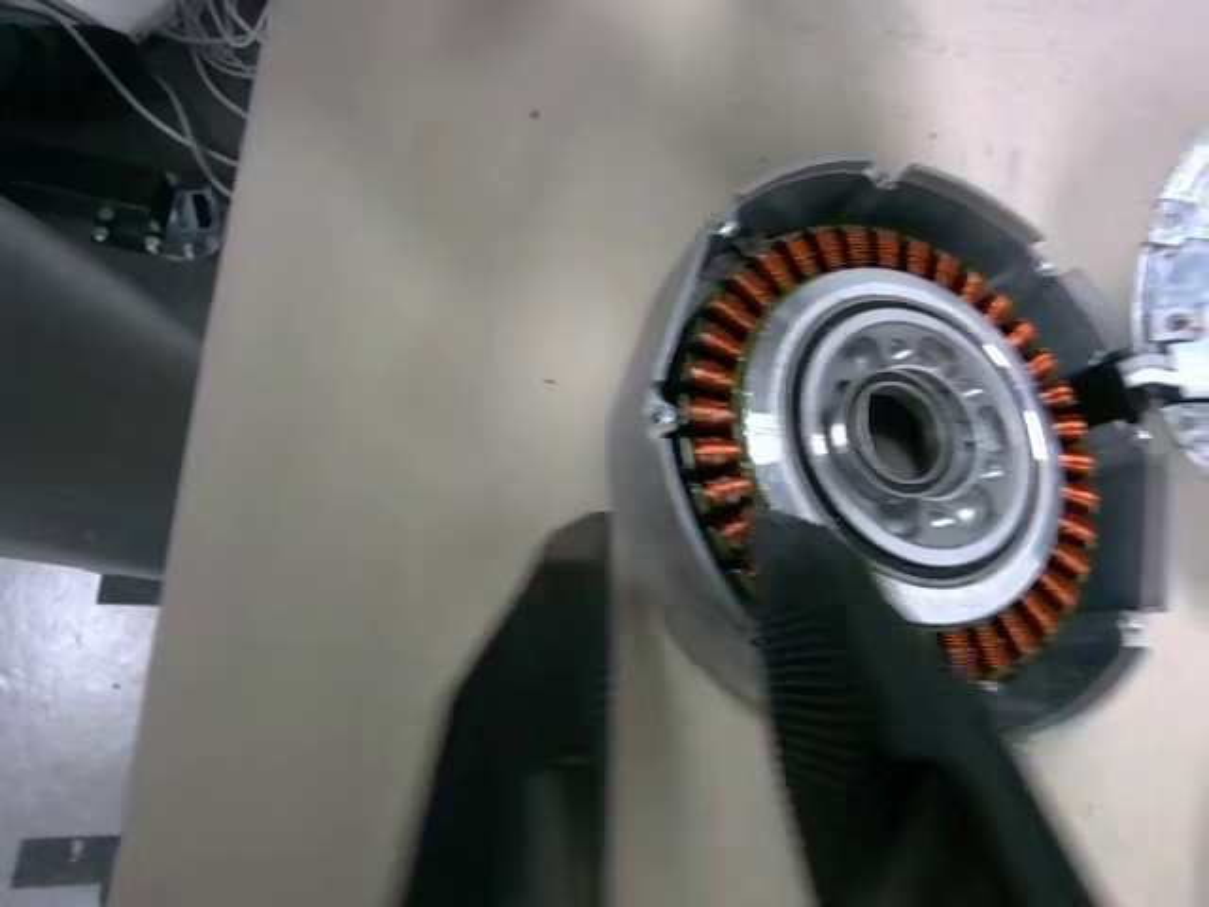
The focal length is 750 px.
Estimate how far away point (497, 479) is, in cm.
11.2
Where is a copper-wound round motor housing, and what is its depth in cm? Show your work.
Pixel: (862, 344)
Edges: (616, 409), (1146, 468)
Span in pixels = sqrt((1146 - 616)^2 + (468 - 409)^2) = 533 px
Actual span ≈ 8.9 cm
Distance = focal length * actual span / span in pixels = 750 * 8.9 / 533 = 12.5 cm
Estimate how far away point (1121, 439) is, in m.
0.124
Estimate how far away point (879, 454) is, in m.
0.118
